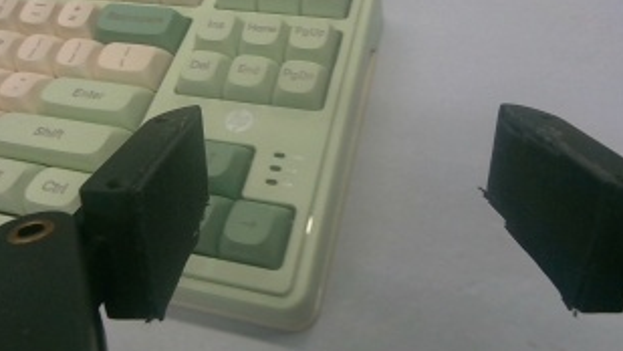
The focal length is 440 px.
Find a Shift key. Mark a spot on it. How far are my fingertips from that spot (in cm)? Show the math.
Where the fingertips would meet: at (352, 162), depth: about 11.2 cm
Shift key: at (41, 140), depth: about 15.1 cm
Forward = object depth - fingertip depth = 15.1 - 11.2 = 3.9 cm
Right of the fingertips: about -10.4 cm
Down from the fingertips: about -0.5 cm
Straight-line distance = sqrt(forward^2 + right^2 + down^2) = sqrt(3.9^2 + (-10.4)^2 + (-0.5)^2) = 11.1 cm
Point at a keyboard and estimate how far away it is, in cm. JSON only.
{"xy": [67, 43], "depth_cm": 17.7}
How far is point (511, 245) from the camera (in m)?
0.151
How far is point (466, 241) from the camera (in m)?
0.152
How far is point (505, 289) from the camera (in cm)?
14.2
